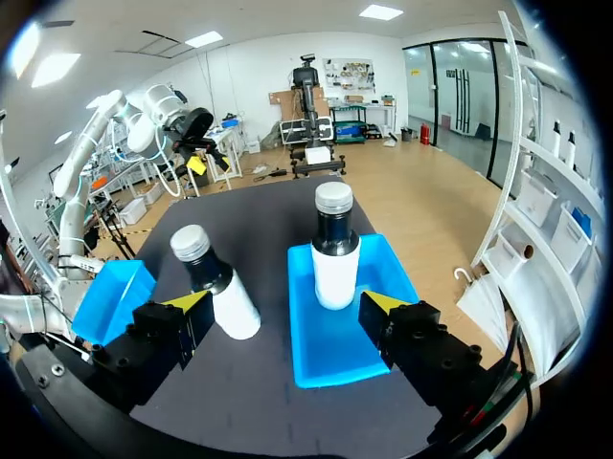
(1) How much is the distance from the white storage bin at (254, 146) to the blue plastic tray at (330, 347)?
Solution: roughly 400.7cm
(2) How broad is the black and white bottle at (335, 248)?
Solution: roughly 5.7cm
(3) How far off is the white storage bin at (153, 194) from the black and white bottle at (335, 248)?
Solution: roughly 341.5cm
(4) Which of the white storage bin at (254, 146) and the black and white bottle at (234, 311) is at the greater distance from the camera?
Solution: the white storage bin
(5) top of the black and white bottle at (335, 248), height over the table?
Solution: roughly 20.4cm
